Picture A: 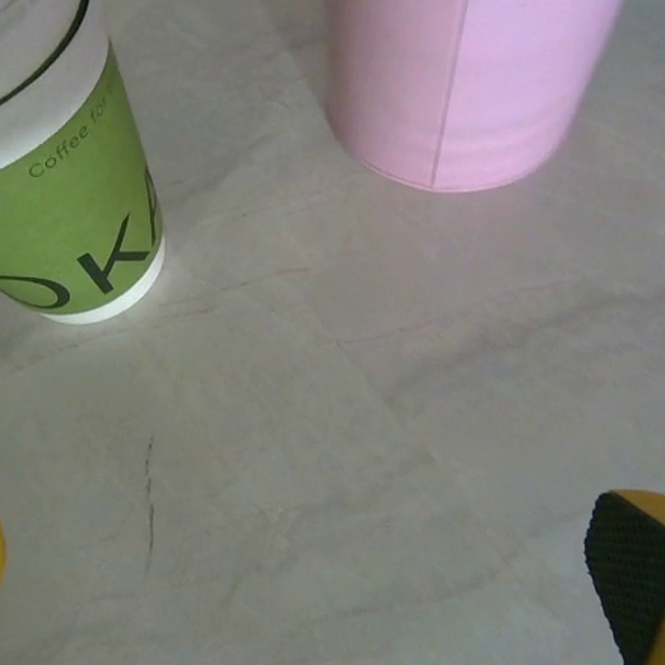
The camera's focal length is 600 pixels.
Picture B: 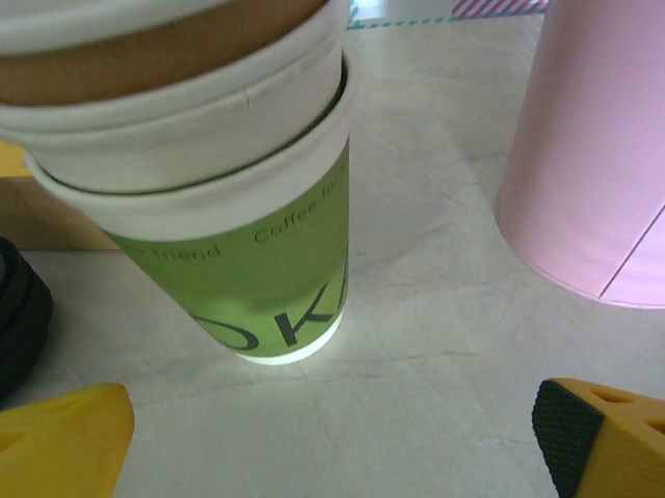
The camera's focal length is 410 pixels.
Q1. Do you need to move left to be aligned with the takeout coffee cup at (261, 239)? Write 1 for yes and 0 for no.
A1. 1

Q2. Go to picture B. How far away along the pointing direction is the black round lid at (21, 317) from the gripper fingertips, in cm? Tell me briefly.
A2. 7.2cm ahead.

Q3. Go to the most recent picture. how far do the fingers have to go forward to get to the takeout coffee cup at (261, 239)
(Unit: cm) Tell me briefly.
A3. Approximately 2.5cm.

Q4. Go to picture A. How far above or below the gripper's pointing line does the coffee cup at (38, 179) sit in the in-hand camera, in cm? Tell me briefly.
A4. 3.5cm up in the wrist view.

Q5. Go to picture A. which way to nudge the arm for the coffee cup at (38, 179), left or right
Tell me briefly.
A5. Left for the coffee cup at (38, 179).

